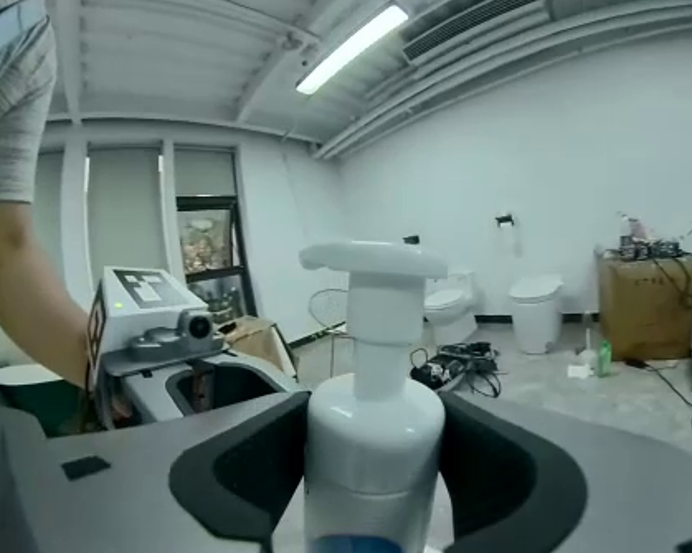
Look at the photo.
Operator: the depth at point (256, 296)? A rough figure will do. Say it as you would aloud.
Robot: nine feet
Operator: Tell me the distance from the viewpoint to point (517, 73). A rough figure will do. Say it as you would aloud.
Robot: five feet
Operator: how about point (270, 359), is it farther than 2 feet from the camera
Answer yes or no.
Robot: yes
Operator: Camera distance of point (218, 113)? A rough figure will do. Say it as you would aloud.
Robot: eight feet
